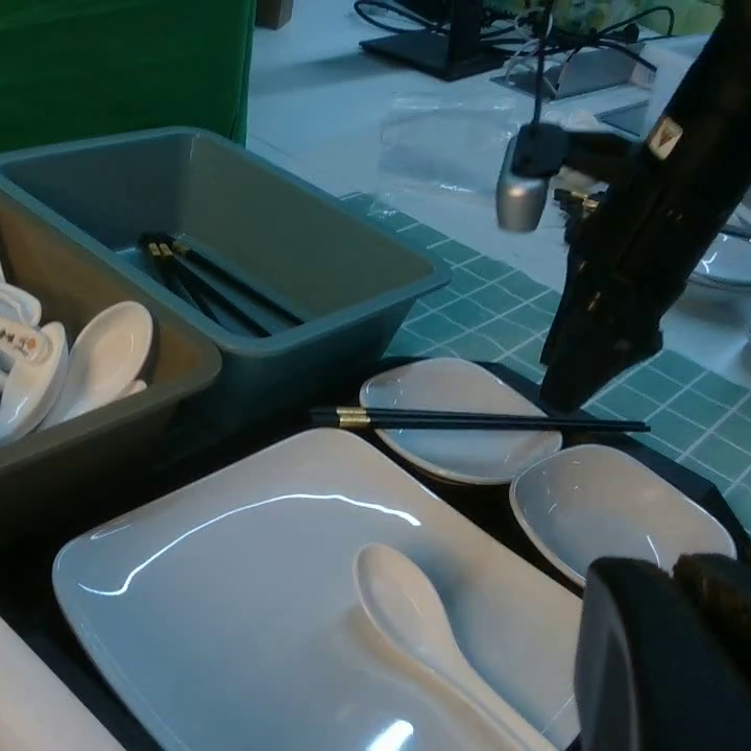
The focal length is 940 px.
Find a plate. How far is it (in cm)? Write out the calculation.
Pixel: (206, 590)
Edge pixels: (55, 593), (562, 587)
Span in pixels = sqrt((562 - 55)^2 + (593 - 587)^2) = 507 px
Physical span ≈ 28.6 cm
Distance = focal length * physical span / span in pixels = 940 * 28.6 / 507 = 53.0 cm
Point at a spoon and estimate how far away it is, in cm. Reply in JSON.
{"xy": [34, 384], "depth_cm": 54.7}
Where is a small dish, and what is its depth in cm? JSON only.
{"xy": [600, 509], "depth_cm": 62.6}
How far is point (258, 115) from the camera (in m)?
1.256
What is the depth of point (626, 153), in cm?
50.7
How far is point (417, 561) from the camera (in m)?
0.560
